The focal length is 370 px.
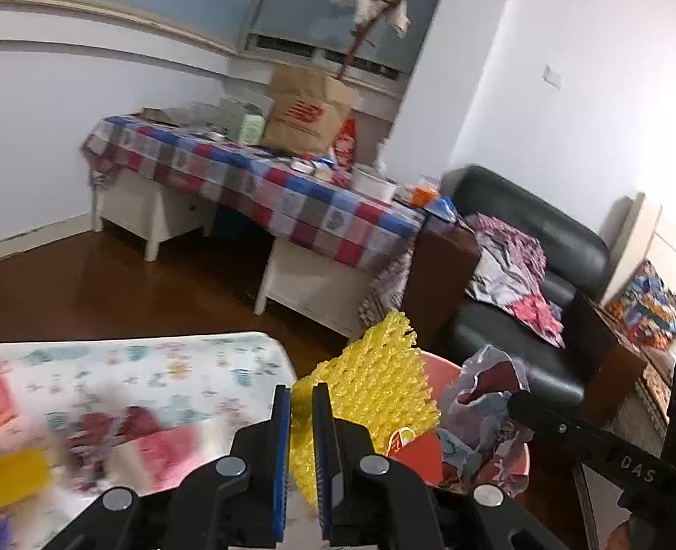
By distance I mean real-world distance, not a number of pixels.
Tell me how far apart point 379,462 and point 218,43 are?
77.59 inches

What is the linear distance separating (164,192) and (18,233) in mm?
630

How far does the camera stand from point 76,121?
1.059 metres

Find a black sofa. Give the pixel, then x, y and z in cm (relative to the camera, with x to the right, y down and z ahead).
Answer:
(538, 233), at (81.8, -17.9, 133.3)

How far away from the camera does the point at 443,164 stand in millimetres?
1498

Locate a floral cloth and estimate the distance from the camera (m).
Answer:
(163, 364), 0.297 m

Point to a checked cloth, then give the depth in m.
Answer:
(258,186), 1.091 m

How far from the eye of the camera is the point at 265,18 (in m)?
1.631

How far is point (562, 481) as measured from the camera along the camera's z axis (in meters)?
0.976

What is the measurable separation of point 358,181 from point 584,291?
1.063 metres

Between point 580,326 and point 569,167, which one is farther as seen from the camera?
point 569,167

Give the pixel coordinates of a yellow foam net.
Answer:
(371,394)

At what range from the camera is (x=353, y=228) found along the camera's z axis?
1066mm

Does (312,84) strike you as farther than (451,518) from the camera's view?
Yes

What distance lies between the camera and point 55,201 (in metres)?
1.132

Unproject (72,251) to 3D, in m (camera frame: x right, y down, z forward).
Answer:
(-1.049, -0.117, 1.186)

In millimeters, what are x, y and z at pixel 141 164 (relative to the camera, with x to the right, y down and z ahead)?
(-715, -425, 1182)

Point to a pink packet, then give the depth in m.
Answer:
(169,448), 0.204 m

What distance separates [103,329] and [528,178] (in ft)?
5.820

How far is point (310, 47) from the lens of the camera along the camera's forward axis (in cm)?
166.7

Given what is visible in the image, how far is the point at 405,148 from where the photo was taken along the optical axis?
1.514 m
